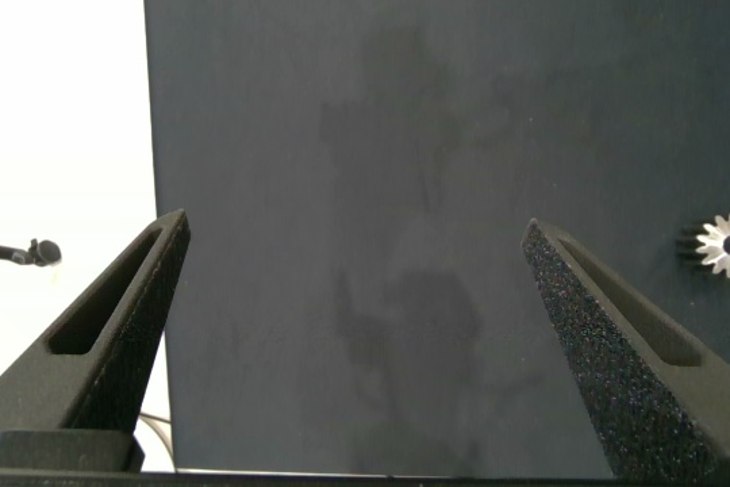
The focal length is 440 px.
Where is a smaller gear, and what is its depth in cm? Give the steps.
Pixel: (723, 238)
Edges: (723, 218), (723, 271)
Size in the image = 271 − 218 = 53 px
Actual size ≈ 4.0 cm
Distance = focal length × actual size / size in the image = 440 × 4.0 / 53 = 33.2 cm
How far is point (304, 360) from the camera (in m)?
0.43
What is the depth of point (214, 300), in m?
0.46
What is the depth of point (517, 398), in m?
0.39
